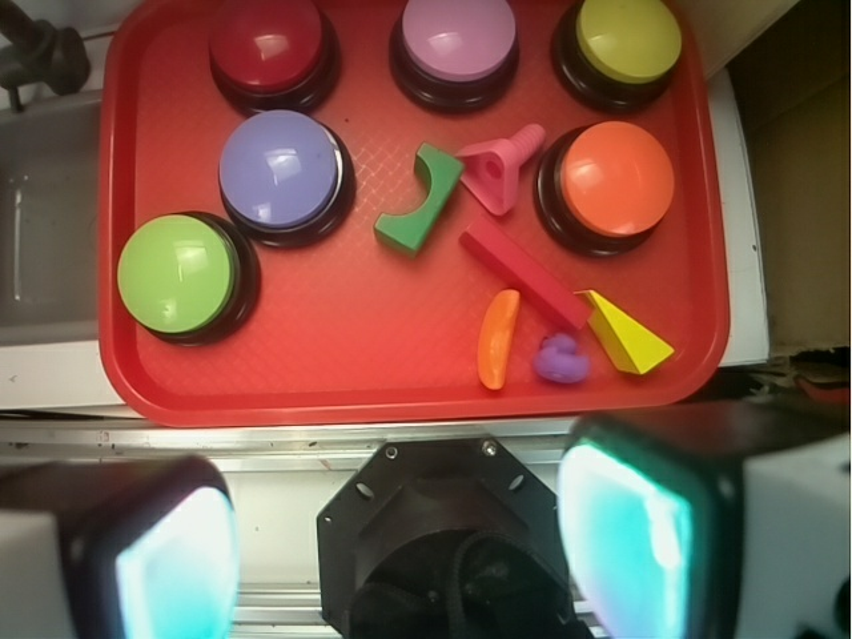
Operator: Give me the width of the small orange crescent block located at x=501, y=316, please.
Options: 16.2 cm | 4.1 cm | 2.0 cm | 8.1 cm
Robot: 2.0 cm
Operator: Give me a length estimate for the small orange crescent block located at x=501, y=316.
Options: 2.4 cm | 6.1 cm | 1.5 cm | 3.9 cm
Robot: 6.1 cm
